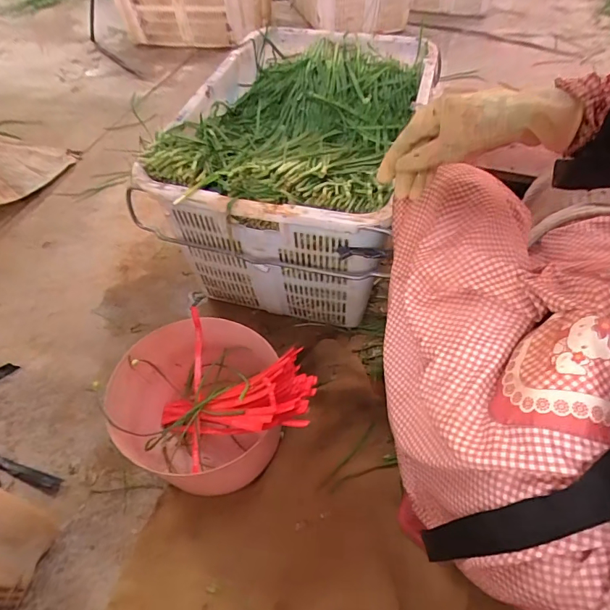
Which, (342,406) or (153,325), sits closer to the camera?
(342,406)

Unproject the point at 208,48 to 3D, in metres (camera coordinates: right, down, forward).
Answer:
(-0.530, -1.402, 2.302)

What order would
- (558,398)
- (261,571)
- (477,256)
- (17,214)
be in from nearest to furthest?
(558,398) → (477,256) → (261,571) → (17,214)

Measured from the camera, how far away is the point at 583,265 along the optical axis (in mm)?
491

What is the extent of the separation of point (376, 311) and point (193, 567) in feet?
2.063

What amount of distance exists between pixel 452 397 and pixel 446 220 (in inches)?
8.19

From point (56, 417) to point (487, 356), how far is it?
0.859m

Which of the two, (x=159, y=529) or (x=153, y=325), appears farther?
(x=153, y=325)

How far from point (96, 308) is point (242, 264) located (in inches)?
18.25

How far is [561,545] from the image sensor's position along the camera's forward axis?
29.2cm

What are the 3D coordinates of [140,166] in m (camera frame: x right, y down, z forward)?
(-0.296, -0.248, 0.754)

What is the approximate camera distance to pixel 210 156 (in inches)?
30.89

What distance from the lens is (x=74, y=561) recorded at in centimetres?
70.7

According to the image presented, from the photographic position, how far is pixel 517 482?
32.0cm

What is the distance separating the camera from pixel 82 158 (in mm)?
1507

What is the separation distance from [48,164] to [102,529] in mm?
1292

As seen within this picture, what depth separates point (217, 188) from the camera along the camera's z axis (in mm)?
724

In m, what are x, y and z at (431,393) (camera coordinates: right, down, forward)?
(0.120, 0.084, 0.400)

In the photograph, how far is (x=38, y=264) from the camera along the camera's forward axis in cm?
120.3

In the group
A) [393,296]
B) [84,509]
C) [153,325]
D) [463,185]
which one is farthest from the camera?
[153,325]

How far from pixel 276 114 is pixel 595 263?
86.3 centimetres

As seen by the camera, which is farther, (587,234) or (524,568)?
(587,234)

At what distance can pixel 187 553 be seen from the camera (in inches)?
27.35
